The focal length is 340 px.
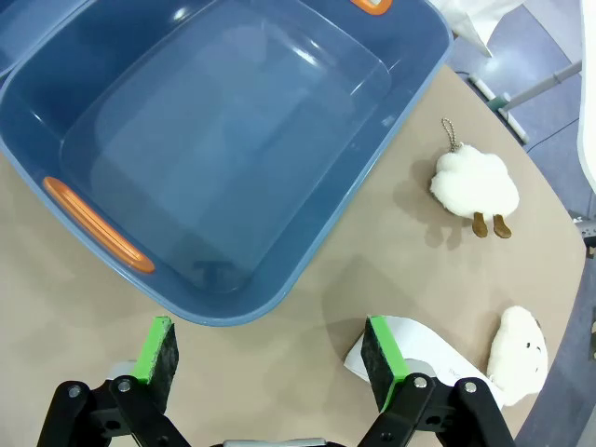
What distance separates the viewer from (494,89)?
1.47 m

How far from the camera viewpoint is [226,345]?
23.1cm

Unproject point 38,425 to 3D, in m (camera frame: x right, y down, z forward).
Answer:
(-0.214, 0.161, 0.182)

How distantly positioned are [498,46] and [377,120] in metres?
2.02

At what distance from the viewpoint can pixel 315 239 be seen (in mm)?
158

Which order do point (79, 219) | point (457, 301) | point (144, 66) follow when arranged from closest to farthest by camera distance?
point (79, 219)
point (144, 66)
point (457, 301)

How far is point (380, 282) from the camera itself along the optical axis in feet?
0.87

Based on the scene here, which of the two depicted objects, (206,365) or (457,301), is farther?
(457,301)

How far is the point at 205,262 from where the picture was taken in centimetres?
22.4

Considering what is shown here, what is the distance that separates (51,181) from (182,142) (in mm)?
108

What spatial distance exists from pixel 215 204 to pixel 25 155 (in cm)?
13.5

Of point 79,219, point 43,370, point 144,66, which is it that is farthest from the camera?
point 144,66

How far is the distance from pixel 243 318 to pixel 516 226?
12.34 inches

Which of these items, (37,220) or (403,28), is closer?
(37,220)

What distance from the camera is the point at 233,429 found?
0.22m

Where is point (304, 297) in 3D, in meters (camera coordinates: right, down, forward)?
(0.005, 0.050, 0.249)

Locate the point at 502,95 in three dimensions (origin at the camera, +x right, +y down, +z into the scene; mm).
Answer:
(1028, -680, 1392)

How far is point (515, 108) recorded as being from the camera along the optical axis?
1501mm

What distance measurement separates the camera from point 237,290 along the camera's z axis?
230mm

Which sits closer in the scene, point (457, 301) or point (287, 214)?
point (287, 214)

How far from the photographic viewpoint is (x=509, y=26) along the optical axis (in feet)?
5.34

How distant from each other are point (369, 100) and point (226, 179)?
0.14 metres

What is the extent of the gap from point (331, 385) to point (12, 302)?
10.45 inches
